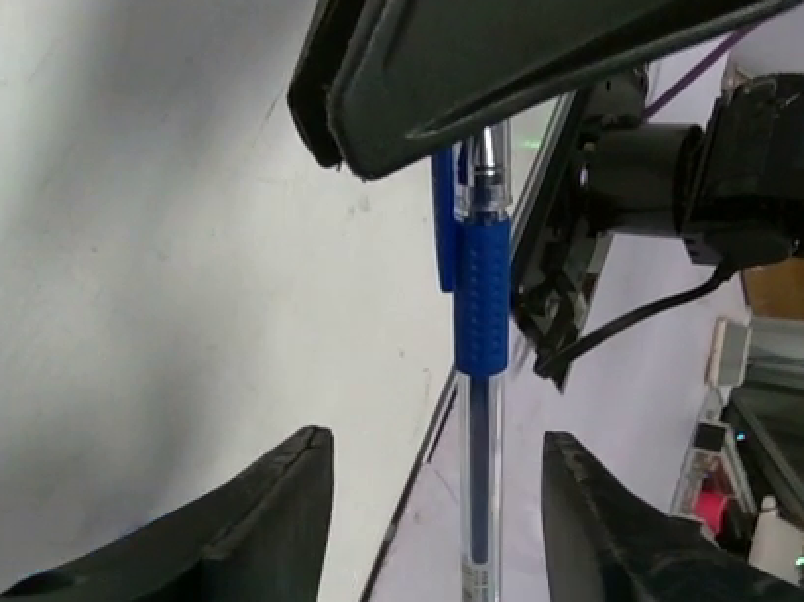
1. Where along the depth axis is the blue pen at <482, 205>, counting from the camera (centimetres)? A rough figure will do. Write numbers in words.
Thirteen centimetres.
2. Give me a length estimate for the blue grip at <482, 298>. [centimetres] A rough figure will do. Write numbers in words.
Three centimetres.
